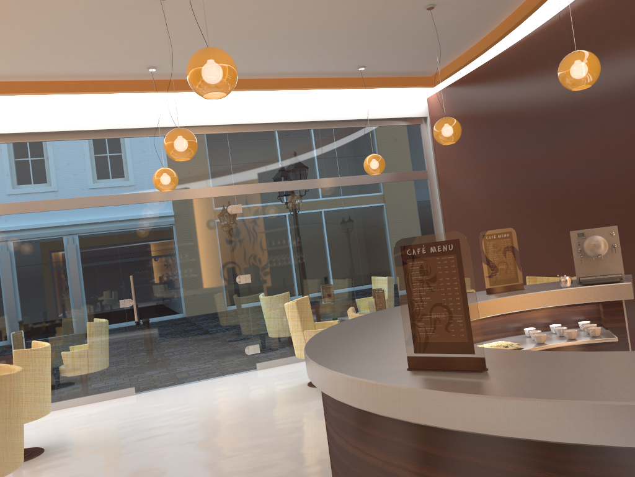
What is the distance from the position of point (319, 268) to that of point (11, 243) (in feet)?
13.4

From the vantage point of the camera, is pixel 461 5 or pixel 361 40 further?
pixel 361 40

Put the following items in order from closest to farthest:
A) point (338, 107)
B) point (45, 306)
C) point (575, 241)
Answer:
point (575, 241) → point (45, 306) → point (338, 107)

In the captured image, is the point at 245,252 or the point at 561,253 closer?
the point at 561,253

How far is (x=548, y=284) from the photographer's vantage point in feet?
12.3

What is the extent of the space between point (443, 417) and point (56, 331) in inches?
261

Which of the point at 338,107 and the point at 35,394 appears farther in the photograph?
the point at 338,107

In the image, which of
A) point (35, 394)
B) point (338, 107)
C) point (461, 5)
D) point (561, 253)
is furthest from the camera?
point (338, 107)

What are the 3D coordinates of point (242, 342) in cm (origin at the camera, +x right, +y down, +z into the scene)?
(-106, 146, 772)

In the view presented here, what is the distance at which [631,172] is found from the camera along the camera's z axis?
5236 mm

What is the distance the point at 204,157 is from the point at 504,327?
17.5ft

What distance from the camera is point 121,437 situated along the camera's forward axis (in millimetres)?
5313

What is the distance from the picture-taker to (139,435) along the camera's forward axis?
17.4 feet

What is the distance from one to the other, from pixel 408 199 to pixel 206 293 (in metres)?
3.50

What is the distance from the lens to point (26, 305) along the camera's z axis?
270 inches

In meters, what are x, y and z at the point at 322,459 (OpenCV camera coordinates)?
(0.04, 1.63, 4.06)

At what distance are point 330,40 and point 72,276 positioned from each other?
14.3 ft

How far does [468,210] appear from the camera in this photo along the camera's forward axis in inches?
324

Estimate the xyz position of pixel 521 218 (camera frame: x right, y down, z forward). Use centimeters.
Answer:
(264, -25, 713)

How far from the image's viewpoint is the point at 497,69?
7238 mm

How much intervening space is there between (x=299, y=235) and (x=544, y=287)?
487cm

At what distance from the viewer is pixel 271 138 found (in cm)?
809

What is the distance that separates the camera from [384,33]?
651 centimetres
